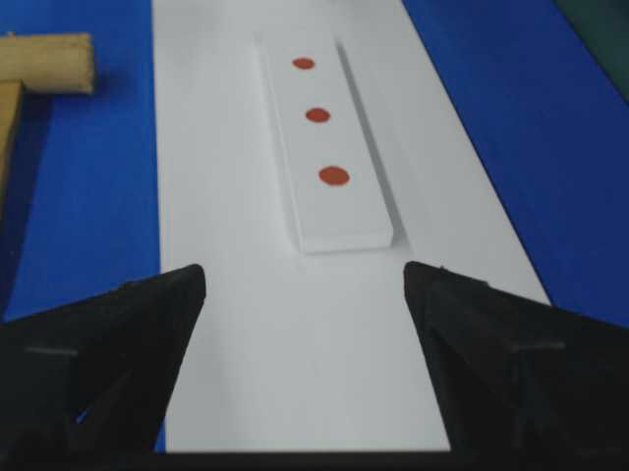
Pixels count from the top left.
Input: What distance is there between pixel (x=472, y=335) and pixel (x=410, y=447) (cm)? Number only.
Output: 21.8
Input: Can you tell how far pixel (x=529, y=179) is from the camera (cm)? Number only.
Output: 43.9
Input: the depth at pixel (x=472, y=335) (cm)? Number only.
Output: 10.5
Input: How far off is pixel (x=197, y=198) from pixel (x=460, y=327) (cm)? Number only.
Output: 30.8
